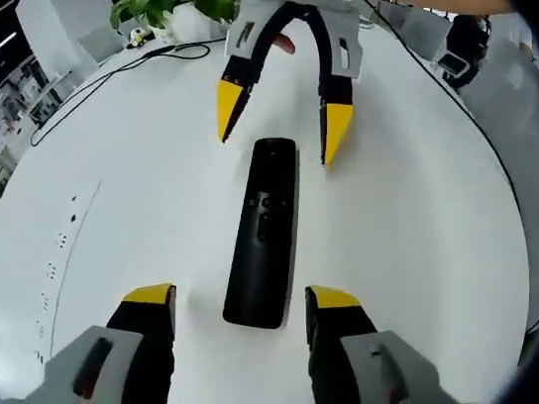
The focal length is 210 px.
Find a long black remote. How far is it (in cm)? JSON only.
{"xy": [259, 274], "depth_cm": 13.0}
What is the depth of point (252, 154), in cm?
20.4
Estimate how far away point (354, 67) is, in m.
0.133
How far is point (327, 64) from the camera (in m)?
0.139
